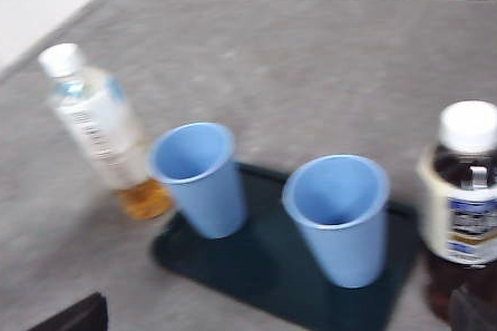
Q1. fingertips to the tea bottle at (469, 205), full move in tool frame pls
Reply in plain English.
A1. You'd move 0.119 metres to the right, 0.052 metres down and 0.184 metres forward.

